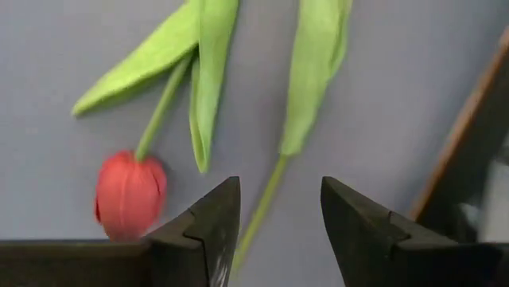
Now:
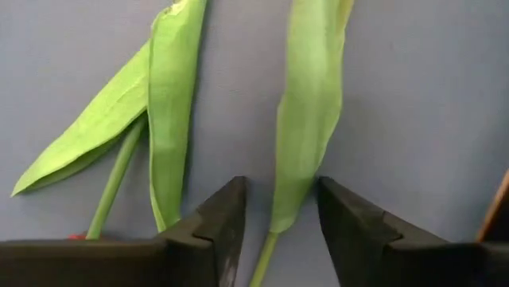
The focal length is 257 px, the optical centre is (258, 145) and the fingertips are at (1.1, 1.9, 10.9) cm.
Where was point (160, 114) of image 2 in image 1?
[207, 48]
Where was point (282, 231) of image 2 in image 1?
[292, 154]
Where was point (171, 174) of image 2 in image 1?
[209, 103]
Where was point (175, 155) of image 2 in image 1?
[214, 88]
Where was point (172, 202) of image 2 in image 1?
[209, 126]
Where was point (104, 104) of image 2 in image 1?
[162, 37]
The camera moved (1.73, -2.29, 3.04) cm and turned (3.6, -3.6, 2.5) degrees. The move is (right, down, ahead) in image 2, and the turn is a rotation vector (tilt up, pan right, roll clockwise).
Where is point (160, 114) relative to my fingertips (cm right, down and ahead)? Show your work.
In image 1: (207, 48)
Lens distortion: small
Corrected for the turn = (207, 48) rotated by (-3.6, 3.6, -2.5) degrees = (221, 69)
Shift in x = 221 - 160 = 61 px
Pixels from centre = 221 - 258 = -37 px
Depth = (focal length × move right - pixels from centre × move ahead) / shift = (257 × 1.73 - (-37) × 3.04) / 61 = (444.61 - (-112.48)) / 61 = 557.09 / 61 = 9.1 cm
Right of the camera = (x - centre x) × depth / focal length = (160 - 258) × 9.1 / 257 = -3.5 cm
Down from the camera = (y - centre y) × depth / focal length = (114 - 145) × 9.1 / 257 = -1.1 cm
Offset = (right, down, depth) - fingertips = (-3.5, -1.1, 9.1) - (1.1, 1.9, 10.9) = (-4.6, -3.0, -1.8) cm
Between the fingers? no
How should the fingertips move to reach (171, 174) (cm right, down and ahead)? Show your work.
In image 1: (209, 103)
Lens distortion: small
Corrected for the turn = (209, 103) rotated by (-3.6, 3.6, -2.5) degrees = (224, 122)
Shift in x = 224 - 171 = 53 px
Pixels from centre = 224 - 258 = -34 px
Depth = (focal length × move right - pixels from centre × move ahead) / shift = (257 × 1.73 - (-34) × 3.04) / 53 = (444.61 - (-103.36)) / 53 = 547.97 / 53 = 10.3 cm
Right of the camera = (x - centre x) × depth / focal length = (171 - 258) × 10.3 / 257 = -3.5 cm
Down from the camera = (y - centre y) × depth / focal length = (174 - 145) × 10.3 / 257 = 1.2 cm
Offset = (right, down, depth) - fingertips = (-3.5, 1.2, 10.3) - (1.1, 1.9, 10.9) = (-4.6, -0.7, -0.6) cm
Between the fingers? maybe
